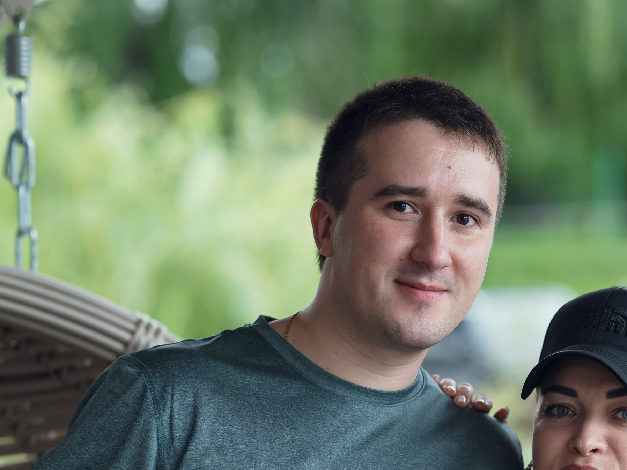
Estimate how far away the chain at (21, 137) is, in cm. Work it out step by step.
Edges: (22, 18), (30, 270)
Actual span ≈ 25.5 cm
Span in the image = sqrt((30 - 22)^2 + (270 - 18)^2) = 252 px
Focal length ≈ 3160 px
Depth = focal length * actual span / span in the image = 3160 * 25.5 / 252 = 319.8 cm
